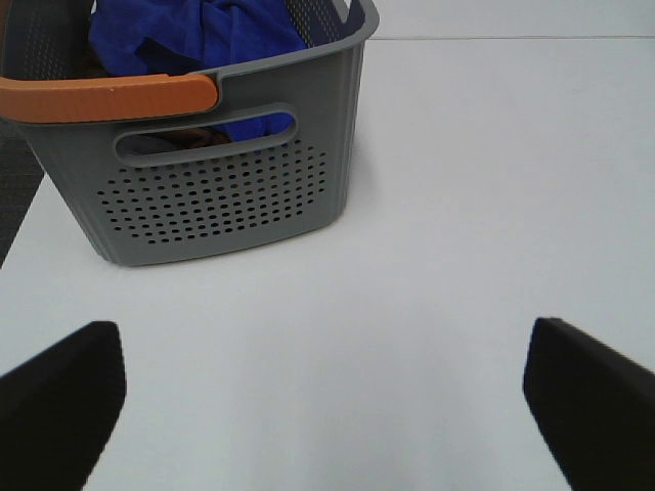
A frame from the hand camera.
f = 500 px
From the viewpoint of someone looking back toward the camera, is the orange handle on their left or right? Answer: right
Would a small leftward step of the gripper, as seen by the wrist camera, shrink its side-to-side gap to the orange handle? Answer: yes
